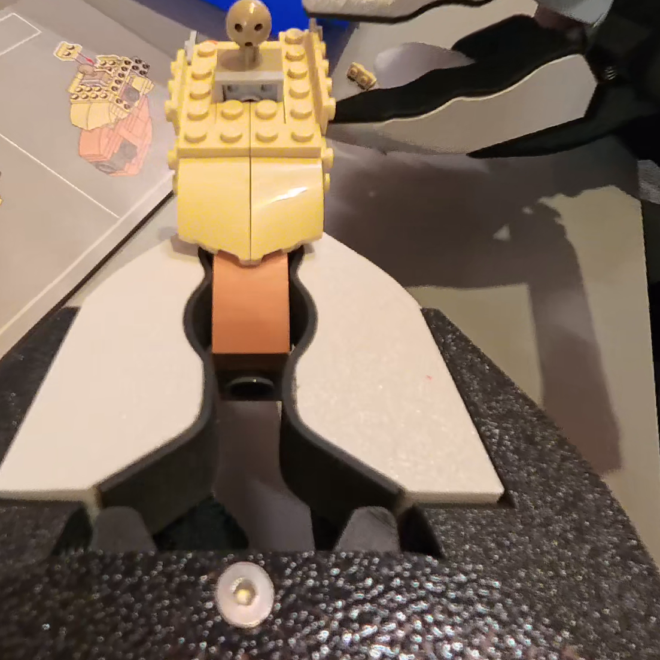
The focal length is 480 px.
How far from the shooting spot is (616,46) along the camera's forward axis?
0.505 feet

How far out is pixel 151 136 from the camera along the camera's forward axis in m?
0.201

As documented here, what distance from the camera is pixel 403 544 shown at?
7.1cm

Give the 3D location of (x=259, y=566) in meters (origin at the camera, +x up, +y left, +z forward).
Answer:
(-0.025, 0.008, 0.055)

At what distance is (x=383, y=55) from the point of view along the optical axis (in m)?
0.178

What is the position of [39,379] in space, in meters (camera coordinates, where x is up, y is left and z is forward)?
(-0.008, 0.047, 0.073)

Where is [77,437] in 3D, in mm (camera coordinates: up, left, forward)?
(-15, 37, 66)

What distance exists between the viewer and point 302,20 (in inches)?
9.65

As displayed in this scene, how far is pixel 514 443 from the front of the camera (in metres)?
0.077

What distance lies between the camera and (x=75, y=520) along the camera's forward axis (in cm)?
6.0

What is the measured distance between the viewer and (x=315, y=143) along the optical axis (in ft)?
0.333

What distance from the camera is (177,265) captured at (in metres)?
0.101
